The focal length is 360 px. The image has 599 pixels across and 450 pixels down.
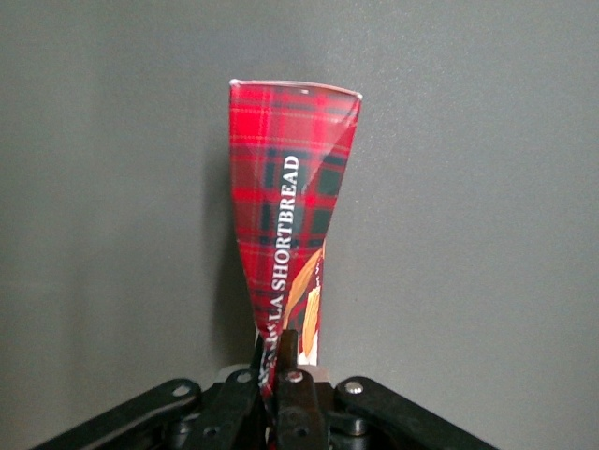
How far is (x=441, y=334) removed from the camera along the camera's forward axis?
234 millimetres

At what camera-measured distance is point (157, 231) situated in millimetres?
215

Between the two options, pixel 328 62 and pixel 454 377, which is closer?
pixel 328 62

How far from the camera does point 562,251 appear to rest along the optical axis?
0.759 feet

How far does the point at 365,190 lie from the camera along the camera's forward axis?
219mm

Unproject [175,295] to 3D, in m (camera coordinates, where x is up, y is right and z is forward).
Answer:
(-0.040, -0.077, 0.221)

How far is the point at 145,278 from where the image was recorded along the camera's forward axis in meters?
0.218

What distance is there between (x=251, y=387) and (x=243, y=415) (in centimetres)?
2.0

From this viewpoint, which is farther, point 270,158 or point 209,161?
point 209,161

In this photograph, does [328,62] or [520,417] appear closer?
[328,62]

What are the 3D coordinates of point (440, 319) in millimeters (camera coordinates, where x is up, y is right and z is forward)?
(-57, 89, 232)

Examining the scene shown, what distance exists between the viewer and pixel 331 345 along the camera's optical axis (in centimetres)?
22.9

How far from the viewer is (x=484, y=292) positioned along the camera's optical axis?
0.232 m

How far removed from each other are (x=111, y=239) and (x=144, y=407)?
5.50 inches

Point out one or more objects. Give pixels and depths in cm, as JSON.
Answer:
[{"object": "tartan carton", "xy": [292, 226], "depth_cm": 11.7}]

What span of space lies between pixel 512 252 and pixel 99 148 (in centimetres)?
25.8

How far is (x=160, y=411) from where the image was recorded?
0.325ft

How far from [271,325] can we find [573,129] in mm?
224
